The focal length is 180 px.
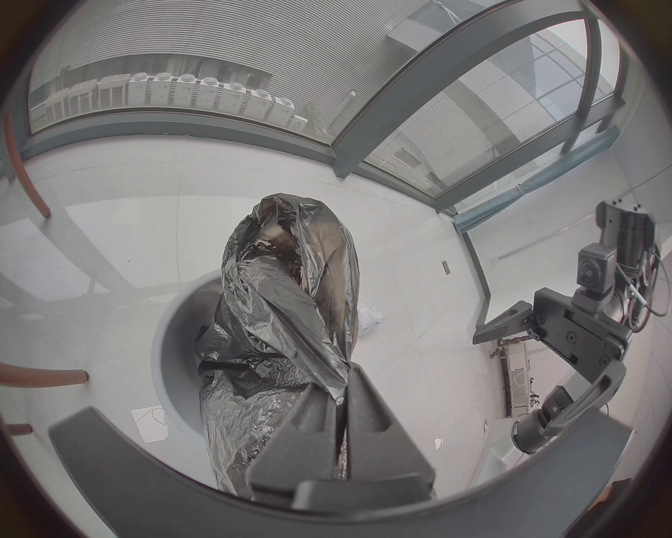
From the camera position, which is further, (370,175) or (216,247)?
(370,175)

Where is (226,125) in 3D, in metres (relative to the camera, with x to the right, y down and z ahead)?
(-0.380, -0.498, 0.470)

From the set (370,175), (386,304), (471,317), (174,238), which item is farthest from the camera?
(471,317)

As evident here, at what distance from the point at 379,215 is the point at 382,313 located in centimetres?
52.0

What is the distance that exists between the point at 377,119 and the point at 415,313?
0.88m

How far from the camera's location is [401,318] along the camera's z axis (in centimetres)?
74.8

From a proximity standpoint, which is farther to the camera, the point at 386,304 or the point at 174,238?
the point at 386,304

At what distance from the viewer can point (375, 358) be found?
0.59 m

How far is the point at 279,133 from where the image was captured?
2.008ft

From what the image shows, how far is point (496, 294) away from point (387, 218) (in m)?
2.58

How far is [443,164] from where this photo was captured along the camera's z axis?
1.17 m

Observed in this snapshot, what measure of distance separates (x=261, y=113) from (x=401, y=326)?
1.03 meters

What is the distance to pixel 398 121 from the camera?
1.881 feet

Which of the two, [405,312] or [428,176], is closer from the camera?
[405,312]

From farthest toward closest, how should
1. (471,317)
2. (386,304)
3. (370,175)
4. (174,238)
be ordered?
(471,317) → (370,175) → (386,304) → (174,238)

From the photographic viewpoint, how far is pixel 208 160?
0.45 m

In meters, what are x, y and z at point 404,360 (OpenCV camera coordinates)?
(0.279, 0.372, 0.671)

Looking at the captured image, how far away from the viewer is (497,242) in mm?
2137

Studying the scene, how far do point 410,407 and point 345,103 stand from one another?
128.5cm

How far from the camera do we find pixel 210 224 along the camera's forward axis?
0.40 m

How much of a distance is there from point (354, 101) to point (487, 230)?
271.4 centimetres

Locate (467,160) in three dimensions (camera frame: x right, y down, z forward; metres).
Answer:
(1.070, -0.882, 1.144)

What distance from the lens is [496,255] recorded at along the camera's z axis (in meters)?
2.19
